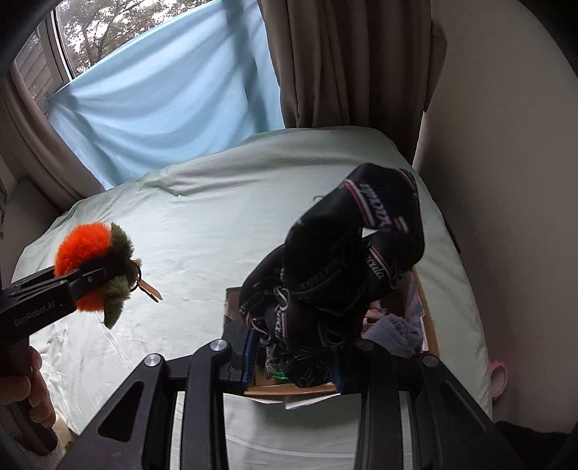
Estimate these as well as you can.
Work out how far pixel (454, 203) is from pixel (154, 159).
A) 0.422 meters
B) 0.758 meters
C) 1.362 meters
D) 0.235 meters
C
Do you think pixel (190, 183) or the black printed scarf @ (339, 274) is closer to the camera?
A) pixel (190, 183)
B) the black printed scarf @ (339, 274)
B
What's the z-distance of pixel (288, 219) from the camera?
A) 1.081 meters
B) 2.188 meters
C) 0.534 meters
C
I'd like the distance from the camera to the cardboard box @ (428, 325).
A) 0.267 meters
B) 0.532 meters
A
Need to know if pixel (440, 98) is further from the camera than pixel (154, 159).
A) No
B) Yes
A
What's the distance from my viewpoint to pixel (454, 203)?
A) 0.582 meters
B) 1.273 meters
A
Ranking pixel (437, 312) and pixel (139, 225) by distance from the camera, which comes out farther?
A) pixel (139, 225)
B) pixel (437, 312)
A
Give an estimate of the distance between the black printed scarf @ (339, 274) and the cardboard box @ (428, 325).
A) 0.503 meters
B) 0.294 meters
B
